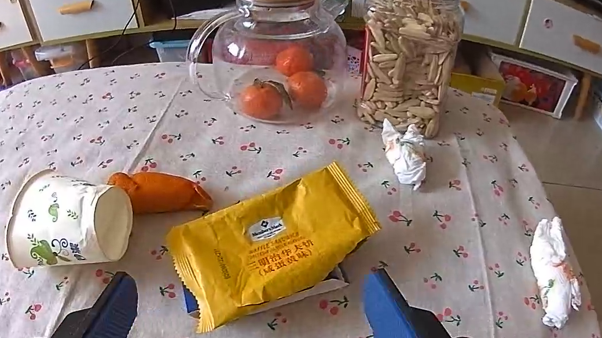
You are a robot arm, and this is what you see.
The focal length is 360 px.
After a horizontal flip of the picture, which one should I tell a viewer is the rightmost, the yellow packet near x=268, y=247 or the white paper cup? the white paper cup
If the yellow packet near x=268, y=247 tows the white paper cup behind it, which way is the pair heading in the image, left or right? right
